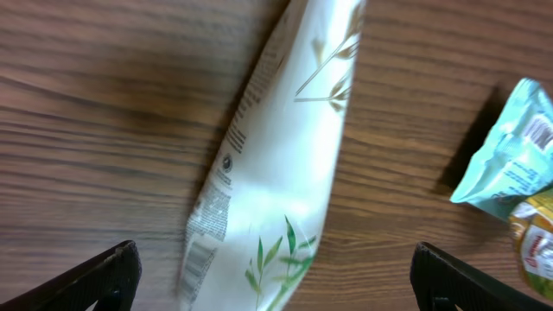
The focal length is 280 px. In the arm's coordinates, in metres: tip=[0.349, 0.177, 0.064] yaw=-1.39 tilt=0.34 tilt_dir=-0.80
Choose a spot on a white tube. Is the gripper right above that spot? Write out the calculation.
White tube: pixel (256, 221)
Going straight down, the gripper lands at: (254, 218)
Error right in the image ≈ 0.001 m
Error up in the image ≈ -0.002 m
Image right, in the arm's axes = (cos(yaw), sin(yaw)) = (cos(-1.39), sin(-1.39)) = (0.180, -0.984)
Image up, in the arm's axes = (-sin(yaw), cos(yaw)) = (0.984, 0.180)
Move = error right × image right + error up × image up = 0.001 × (0.180, -0.984) + (-0.002) × (0.984, 0.180) = (-0.002, -0.001) m
Target = tip + move = (0.349, 0.177) + (-0.002, -0.001) = (0.347, 0.176) m
Distance to move = √((-0.002)² + (-0.001)²) = 0.002 m
Lined up (within 0.02 m)? 0.002 < 0.02, so yes
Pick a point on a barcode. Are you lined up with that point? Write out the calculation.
Barcode: pixel (538, 130)
Going straight down, the gripper lands at: (254, 218)
Error right in the image ≈ 0.189 m
Error up in the image ≈ 0.029 m
Image right, in the arm's axes = (cos(yaw), sin(yaw)) = (cos(-1.39), sin(-1.39)) = (0.180, -0.984)
Image up, in the arm's axes = (-sin(yaw), cos(yaw)) = (0.984, 0.180)
Move = error right × image right + error up × image up = 0.189 × (0.180, -0.984) + 0.029 × (0.984, 0.180) = (0.063, -0.181) m
Target = tip + move = (0.349, 0.177) + (0.063, -0.181) = (0.412, -0.004) m
Distance to move = √(0.063² + (-0.181)²) = 0.192 m
Lined up (within 0.02 m)? 0.192 ≥ 0.02, so no
